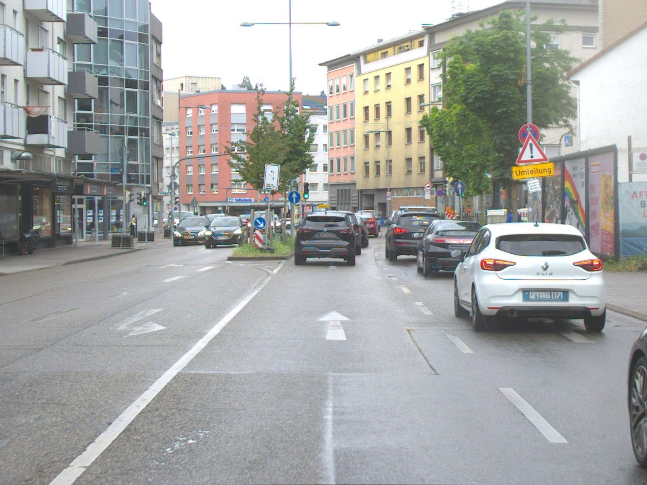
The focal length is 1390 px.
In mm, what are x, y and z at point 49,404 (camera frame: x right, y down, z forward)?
(-2194, 1291, 11148)

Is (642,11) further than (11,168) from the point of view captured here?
Yes

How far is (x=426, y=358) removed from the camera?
15.1m

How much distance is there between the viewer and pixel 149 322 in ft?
62.5

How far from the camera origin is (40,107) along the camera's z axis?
2107 inches

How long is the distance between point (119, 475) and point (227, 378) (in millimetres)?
4493

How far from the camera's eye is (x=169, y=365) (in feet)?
45.4

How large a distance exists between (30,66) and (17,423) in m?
45.0

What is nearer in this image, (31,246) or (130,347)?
(130,347)

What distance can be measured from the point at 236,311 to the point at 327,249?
1905cm

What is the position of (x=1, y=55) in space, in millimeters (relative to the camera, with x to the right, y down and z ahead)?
(-11677, -6735, 50431)

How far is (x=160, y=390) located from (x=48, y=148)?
164ft

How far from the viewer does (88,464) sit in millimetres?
8407

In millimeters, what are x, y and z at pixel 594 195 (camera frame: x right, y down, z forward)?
(7431, -1272, 37878)

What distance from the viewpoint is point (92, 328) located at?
1825 cm

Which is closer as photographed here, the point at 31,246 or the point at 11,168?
the point at 11,168

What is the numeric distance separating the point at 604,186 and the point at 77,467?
97.4 ft

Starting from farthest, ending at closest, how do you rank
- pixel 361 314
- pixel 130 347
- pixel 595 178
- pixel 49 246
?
pixel 49 246, pixel 595 178, pixel 361 314, pixel 130 347

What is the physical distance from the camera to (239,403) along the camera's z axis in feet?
36.4

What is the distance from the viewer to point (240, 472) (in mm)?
8231

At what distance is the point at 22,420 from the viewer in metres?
10.2

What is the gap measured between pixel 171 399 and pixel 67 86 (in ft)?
180

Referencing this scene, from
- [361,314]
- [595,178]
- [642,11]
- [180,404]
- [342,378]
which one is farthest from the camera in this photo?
[642,11]
